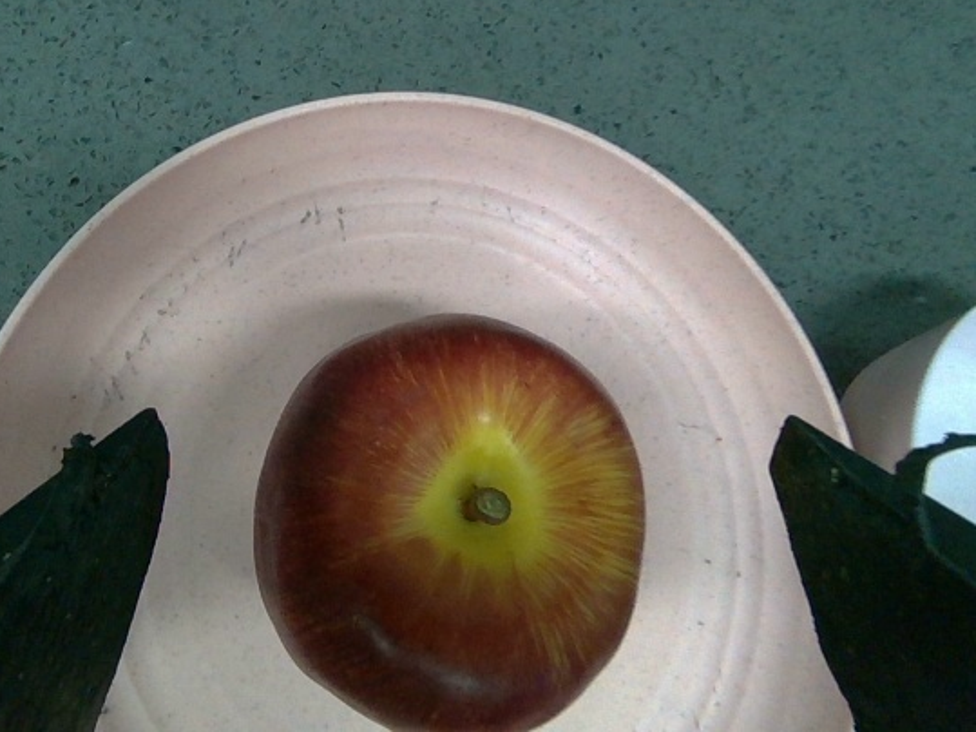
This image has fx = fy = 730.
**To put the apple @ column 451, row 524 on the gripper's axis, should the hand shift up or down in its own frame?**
In the tool frame, pointing straight at the apple @ column 451, row 524 requires the gripper to move down.

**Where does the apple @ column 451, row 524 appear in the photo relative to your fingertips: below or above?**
The apple @ column 451, row 524 appears below the fingertips in the photo.

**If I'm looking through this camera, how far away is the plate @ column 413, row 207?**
The camera is 20.5 cm from the plate @ column 413, row 207.

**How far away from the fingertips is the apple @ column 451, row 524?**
Looks like 2.5 cm.

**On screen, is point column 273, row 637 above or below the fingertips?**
In the photo, point column 273, row 637 is below the fingertips.

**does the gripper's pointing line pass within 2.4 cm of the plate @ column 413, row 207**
Yes.

